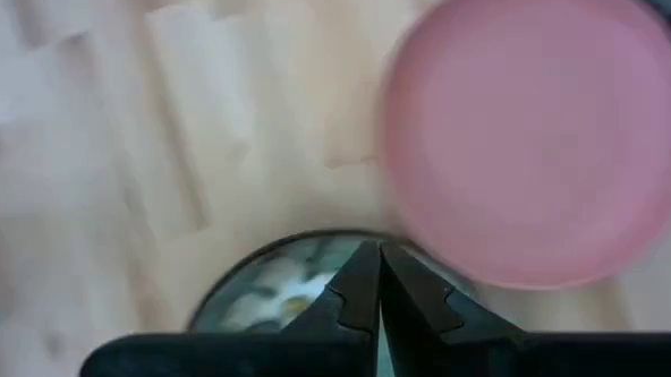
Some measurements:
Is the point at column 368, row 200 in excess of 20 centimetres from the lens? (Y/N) Y
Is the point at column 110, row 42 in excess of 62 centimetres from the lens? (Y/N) N
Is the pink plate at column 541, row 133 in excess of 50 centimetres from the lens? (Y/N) N
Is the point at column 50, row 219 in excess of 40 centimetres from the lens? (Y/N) N
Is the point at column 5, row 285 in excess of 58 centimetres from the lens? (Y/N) N
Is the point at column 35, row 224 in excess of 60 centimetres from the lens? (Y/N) N
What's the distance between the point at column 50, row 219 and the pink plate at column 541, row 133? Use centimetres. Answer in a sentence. The straight-line distance between the point at column 50, row 219 and the pink plate at column 541, row 133 is 34.5 centimetres.
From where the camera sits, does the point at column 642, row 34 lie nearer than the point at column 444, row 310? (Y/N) N
